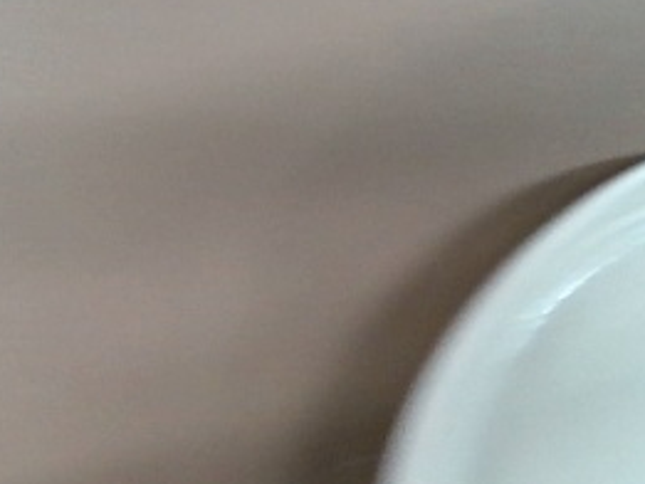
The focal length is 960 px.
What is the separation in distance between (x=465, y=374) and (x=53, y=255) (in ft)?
0.319

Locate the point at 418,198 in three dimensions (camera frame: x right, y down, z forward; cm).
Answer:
(2.2, -1.0, 23.0)

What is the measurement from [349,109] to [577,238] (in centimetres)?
5.9

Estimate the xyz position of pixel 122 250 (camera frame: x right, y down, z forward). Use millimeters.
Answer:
(-45, 2, 216)

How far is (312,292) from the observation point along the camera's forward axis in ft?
0.746

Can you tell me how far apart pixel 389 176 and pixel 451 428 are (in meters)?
0.061

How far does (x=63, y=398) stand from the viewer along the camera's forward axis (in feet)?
0.712

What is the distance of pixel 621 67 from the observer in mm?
238

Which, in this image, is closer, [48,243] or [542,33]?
[48,243]

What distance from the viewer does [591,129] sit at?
23.8cm

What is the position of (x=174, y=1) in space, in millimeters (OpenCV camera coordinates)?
(-32, -51, 211)

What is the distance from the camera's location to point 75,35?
207 mm

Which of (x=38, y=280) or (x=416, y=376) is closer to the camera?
(x=38, y=280)

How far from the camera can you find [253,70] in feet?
0.711

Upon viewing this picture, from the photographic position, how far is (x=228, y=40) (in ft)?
0.705

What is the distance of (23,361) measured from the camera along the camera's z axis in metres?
0.214

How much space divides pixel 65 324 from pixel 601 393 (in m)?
0.134

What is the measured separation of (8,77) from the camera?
0.205 m

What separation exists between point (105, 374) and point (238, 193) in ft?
0.170
